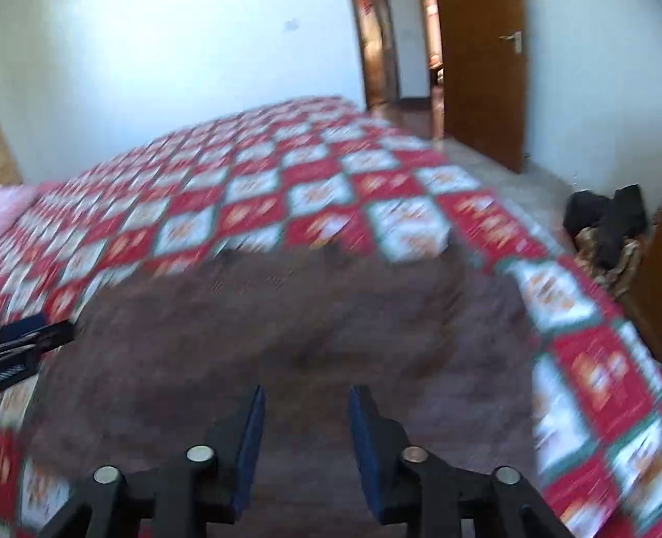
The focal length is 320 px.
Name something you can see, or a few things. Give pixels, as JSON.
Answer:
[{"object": "open wooden door", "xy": [482, 58]}]

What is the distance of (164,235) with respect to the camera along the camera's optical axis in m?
0.412

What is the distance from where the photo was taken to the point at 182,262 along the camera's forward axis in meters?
0.351

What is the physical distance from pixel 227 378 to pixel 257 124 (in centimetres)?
85.9

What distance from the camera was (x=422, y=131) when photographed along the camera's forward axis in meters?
2.718

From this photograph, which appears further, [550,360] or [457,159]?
[457,159]

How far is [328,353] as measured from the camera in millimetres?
214

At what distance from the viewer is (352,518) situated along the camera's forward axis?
132 mm

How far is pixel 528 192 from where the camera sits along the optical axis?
1664 mm

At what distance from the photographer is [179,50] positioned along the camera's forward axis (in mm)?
1511

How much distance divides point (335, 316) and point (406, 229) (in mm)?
151

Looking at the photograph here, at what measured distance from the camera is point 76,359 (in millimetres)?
226

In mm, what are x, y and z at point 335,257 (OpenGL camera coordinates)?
(5, 10, -294)

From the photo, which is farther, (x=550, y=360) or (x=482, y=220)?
(x=482, y=220)

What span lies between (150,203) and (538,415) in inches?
24.96

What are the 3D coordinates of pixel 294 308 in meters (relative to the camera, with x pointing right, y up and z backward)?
(-0.029, -0.031, -0.248)

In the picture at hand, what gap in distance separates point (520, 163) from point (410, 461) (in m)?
2.337

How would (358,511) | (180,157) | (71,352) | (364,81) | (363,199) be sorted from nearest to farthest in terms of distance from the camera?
(358,511)
(71,352)
(363,199)
(180,157)
(364,81)
